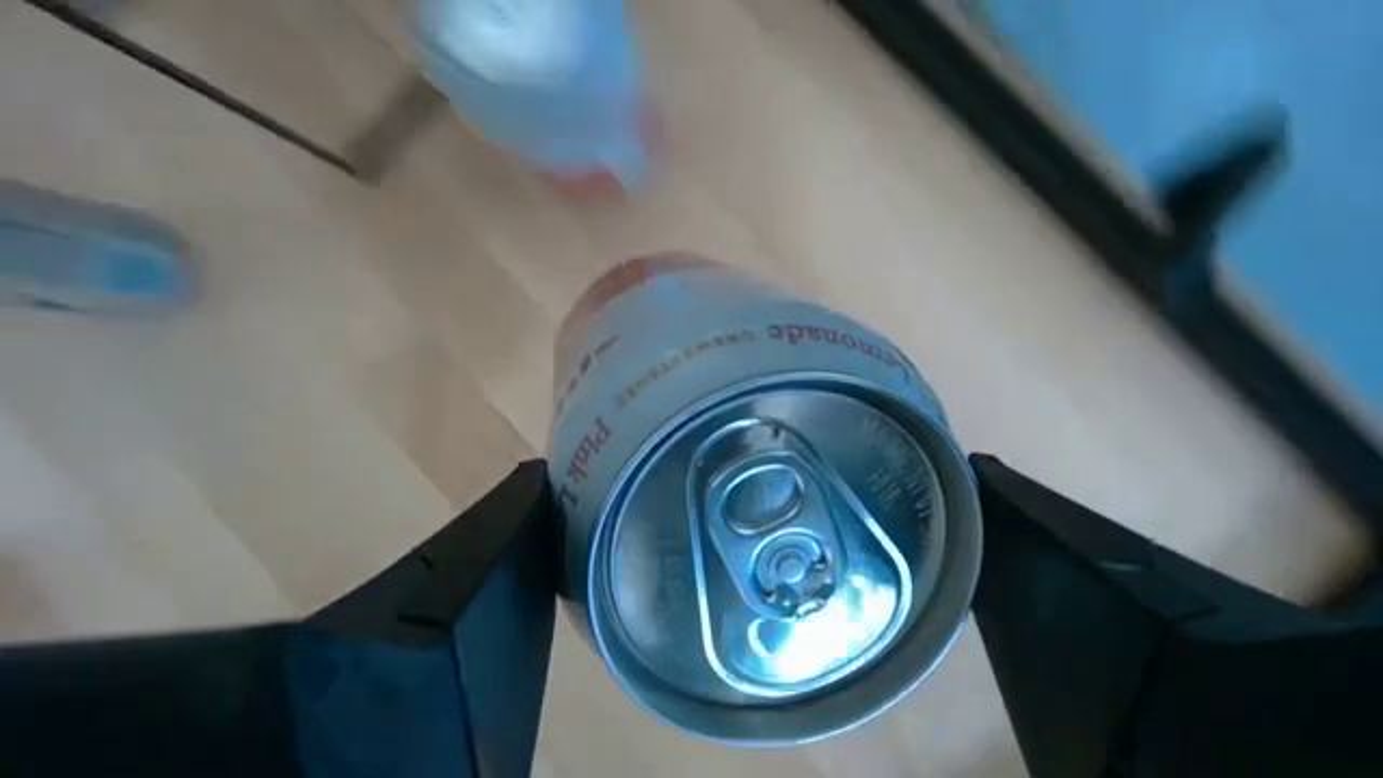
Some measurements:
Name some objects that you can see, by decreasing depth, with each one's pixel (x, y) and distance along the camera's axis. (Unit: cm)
- black metal frame: [374, 150], 34.5 cm
- black metal frame: [1170, 269], 29.9 cm
- clear plastic bottle: [59, 251], 28.0 cm
- clear plastic bottle: [556, 85], 21.3 cm

